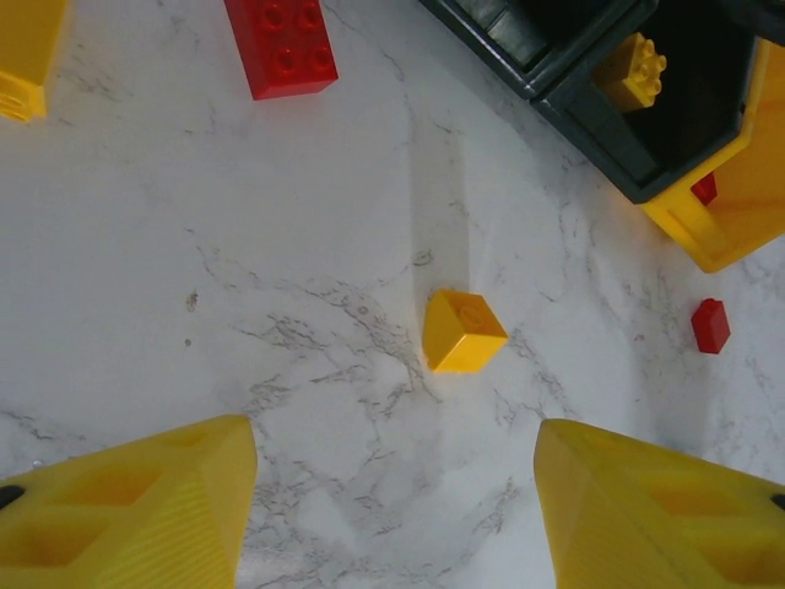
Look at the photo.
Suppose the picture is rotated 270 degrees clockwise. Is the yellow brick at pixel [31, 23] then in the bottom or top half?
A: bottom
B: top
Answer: A
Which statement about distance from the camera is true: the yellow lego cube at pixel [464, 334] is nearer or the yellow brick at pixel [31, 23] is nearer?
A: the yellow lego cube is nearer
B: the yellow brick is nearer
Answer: B
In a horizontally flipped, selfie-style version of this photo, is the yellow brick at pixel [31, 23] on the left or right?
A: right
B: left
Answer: A
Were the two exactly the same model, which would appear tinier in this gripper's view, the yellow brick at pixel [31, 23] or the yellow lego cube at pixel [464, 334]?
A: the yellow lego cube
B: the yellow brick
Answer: A
